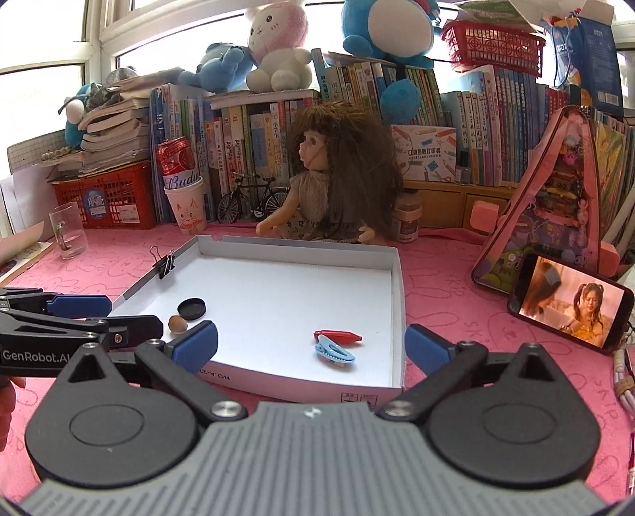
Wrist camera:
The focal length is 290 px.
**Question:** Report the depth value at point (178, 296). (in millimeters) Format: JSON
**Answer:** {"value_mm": 345}

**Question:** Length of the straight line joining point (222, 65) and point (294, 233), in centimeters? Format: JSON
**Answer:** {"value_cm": 37.5}

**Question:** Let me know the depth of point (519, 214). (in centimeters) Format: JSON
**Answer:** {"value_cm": 28.2}

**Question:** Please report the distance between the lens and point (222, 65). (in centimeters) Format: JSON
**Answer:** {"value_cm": 48.7}

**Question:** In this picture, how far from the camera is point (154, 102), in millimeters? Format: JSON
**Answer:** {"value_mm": 478}

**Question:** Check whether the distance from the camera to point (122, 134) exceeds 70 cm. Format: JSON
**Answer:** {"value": false}

